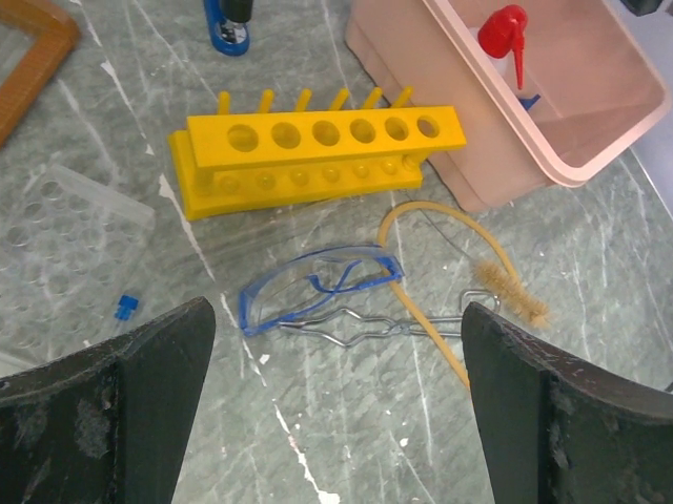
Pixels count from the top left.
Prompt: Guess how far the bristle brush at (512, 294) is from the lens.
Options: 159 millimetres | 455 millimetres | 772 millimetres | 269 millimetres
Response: 455 millimetres

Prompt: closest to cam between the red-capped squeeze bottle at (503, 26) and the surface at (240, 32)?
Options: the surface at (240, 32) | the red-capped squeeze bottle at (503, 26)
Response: the red-capped squeeze bottle at (503, 26)

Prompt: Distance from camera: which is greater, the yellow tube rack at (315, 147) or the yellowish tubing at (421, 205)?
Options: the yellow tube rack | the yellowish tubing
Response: the yellowish tubing

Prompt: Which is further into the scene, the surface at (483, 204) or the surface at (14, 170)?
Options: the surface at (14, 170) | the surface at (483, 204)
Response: the surface at (483, 204)

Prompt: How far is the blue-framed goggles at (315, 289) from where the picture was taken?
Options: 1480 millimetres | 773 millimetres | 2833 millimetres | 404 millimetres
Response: 404 millimetres

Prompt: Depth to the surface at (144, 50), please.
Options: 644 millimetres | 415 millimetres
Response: 415 millimetres

